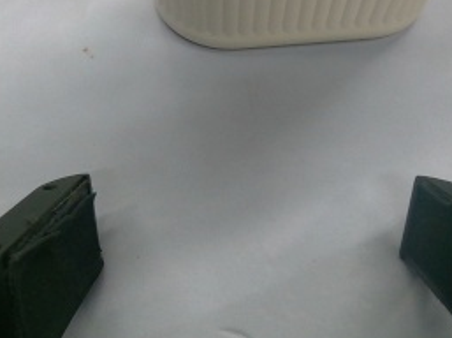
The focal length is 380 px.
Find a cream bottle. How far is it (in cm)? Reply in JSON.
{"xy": [294, 13], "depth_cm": 12.0}
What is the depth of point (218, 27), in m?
0.123
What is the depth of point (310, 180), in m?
0.111
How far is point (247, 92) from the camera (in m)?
0.125
